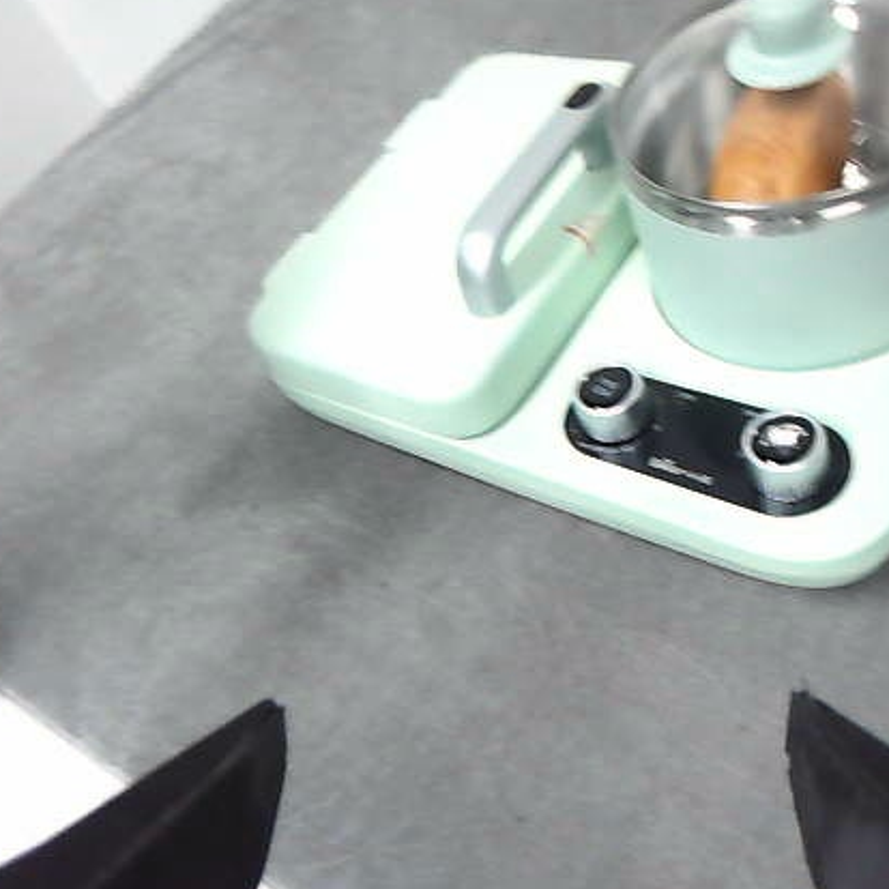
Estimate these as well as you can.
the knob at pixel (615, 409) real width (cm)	3
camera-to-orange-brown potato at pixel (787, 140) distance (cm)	40
